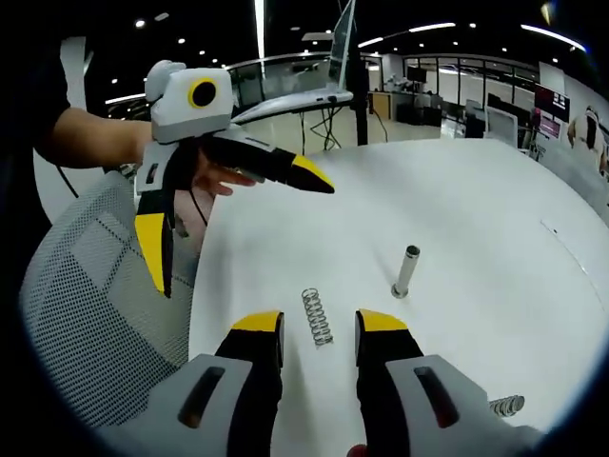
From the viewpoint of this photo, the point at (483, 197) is 27 centimeters away.
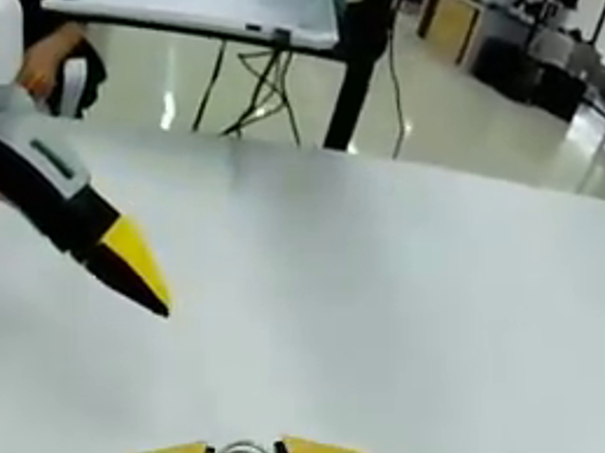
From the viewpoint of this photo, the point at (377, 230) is 46 centimeters away.
